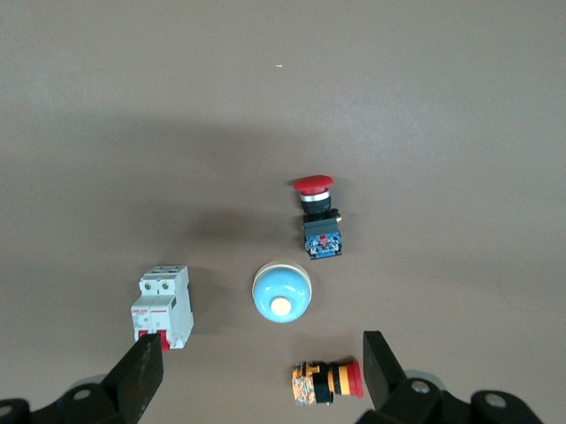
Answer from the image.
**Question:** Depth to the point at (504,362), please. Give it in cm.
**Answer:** 39.0 cm

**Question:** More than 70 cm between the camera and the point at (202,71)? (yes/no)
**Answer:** no

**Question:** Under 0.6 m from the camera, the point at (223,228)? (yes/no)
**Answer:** yes

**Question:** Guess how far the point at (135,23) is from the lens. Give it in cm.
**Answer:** 31.9 cm

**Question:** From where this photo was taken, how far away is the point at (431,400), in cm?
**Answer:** 9.8 cm

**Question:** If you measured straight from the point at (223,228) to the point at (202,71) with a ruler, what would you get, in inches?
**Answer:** 6.2 in

